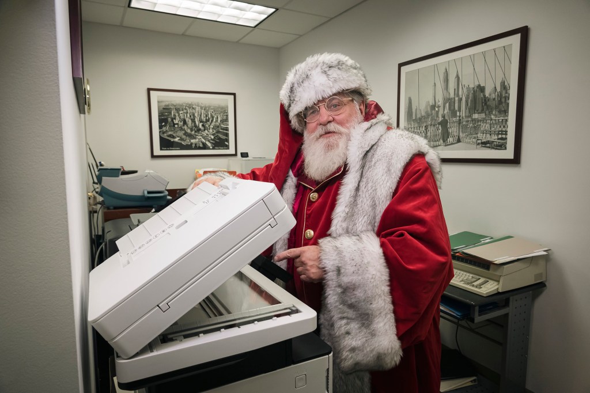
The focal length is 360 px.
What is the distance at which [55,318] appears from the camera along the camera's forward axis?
539mm

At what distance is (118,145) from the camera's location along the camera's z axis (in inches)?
135

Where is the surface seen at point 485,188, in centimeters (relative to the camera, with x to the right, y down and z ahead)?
(111, -5, 208)

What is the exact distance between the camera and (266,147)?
418cm

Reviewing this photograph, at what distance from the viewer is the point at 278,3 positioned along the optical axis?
2836mm

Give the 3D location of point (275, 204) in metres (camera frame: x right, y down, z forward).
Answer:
(-0.03, 0.01, 0.62)

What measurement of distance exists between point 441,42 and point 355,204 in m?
1.75

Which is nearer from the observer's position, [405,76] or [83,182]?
[83,182]

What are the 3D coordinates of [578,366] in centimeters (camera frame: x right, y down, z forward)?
(138, 83, 173)

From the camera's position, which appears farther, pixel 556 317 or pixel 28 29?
pixel 556 317

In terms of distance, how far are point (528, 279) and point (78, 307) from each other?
75.0 inches

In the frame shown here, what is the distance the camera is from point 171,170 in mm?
3680

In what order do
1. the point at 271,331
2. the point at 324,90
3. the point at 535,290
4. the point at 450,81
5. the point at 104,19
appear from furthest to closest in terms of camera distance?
the point at 104,19 > the point at 450,81 > the point at 535,290 > the point at 324,90 > the point at 271,331

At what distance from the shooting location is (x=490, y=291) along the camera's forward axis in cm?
164

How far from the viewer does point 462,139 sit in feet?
7.16

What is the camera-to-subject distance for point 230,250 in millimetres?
580

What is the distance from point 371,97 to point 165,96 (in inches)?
81.0

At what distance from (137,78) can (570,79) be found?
3.40 metres

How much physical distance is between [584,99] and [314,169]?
52.8 inches

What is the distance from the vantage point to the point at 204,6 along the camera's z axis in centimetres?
295

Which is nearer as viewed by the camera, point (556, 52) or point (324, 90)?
point (324, 90)

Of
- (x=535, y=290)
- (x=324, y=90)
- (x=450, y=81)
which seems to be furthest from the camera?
(x=450, y=81)

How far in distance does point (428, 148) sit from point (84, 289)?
1.03 meters
